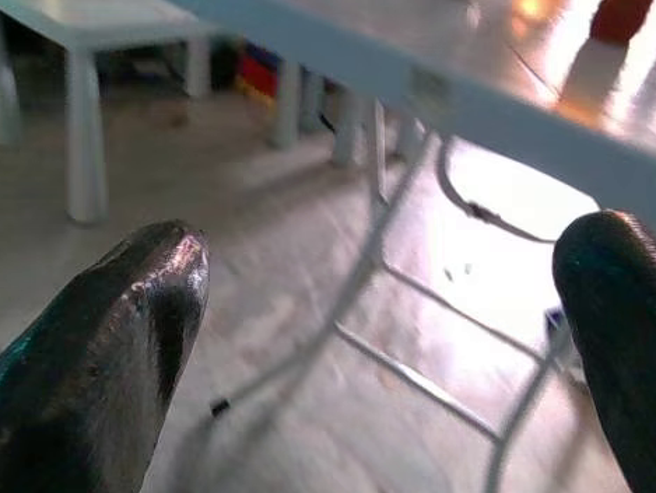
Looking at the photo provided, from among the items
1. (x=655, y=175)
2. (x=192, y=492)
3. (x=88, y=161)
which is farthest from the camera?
(x=88, y=161)

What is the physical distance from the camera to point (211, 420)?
3.159 ft

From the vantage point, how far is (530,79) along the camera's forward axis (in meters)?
0.36

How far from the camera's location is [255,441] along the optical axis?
94.7 cm

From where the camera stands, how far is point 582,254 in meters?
0.09

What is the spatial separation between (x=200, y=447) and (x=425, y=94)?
2.465 ft

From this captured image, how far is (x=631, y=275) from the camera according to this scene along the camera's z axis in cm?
8.1

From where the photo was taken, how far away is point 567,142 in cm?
31.9

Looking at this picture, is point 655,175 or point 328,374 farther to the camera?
point 328,374

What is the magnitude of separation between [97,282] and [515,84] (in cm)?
32.6

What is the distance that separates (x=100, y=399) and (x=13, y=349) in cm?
1.2

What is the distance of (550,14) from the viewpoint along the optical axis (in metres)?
0.53

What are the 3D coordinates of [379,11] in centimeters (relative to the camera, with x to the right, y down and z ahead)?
(4.1, -18.6, 44.4)

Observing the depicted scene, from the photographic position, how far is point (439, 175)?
2.873ft

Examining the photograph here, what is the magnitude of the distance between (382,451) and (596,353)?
94.3 centimetres

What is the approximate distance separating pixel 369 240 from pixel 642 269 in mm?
857

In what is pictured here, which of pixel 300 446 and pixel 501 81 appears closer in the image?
pixel 501 81

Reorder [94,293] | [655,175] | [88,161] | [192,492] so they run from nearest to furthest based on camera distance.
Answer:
[94,293]
[655,175]
[192,492]
[88,161]

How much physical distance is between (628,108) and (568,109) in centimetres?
5.5

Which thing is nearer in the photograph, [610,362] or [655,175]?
[610,362]

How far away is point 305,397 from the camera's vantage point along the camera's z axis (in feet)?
3.38

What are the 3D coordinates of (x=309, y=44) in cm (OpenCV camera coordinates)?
(-1.4, -14.9, 41.2)

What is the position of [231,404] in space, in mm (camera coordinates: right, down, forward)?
(-163, 264, 968)
